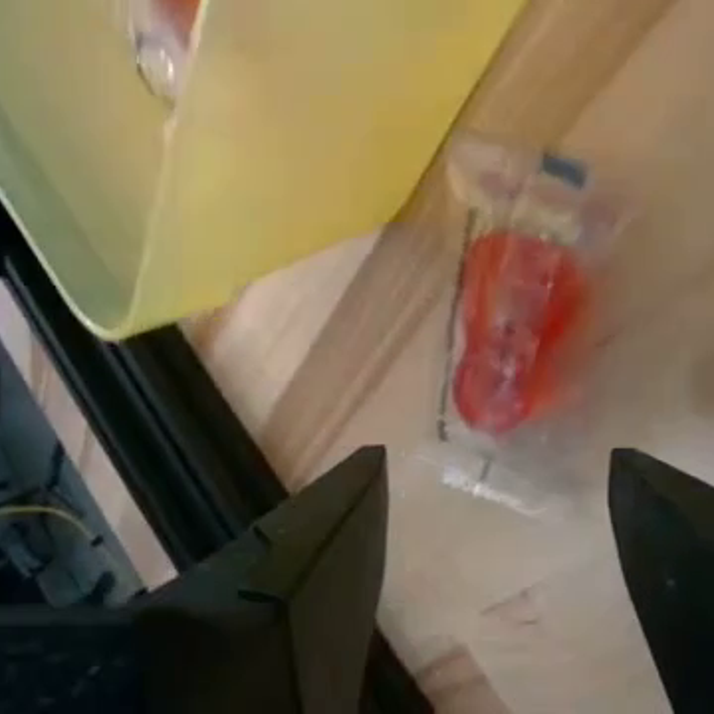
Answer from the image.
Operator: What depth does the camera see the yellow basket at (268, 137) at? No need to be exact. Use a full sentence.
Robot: The distance from the camera to the yellow basket at (268, 137) is 9 cm.
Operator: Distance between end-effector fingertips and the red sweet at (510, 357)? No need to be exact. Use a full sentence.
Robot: The straight-line distance between the gripper tips and the red sweet at (510, 357) is 3 cm.
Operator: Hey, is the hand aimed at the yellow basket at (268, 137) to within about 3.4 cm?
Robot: No.
